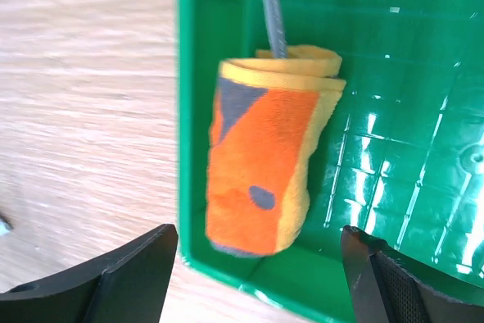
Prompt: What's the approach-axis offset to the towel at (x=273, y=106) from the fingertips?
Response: ~6.8 cm

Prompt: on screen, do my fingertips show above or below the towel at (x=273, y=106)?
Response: below

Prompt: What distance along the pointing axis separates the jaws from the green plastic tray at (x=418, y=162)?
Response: ~7.1 cm

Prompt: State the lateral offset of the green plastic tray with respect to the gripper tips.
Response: right: 10.7 cm

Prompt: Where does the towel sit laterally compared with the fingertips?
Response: right: 0.8 cm

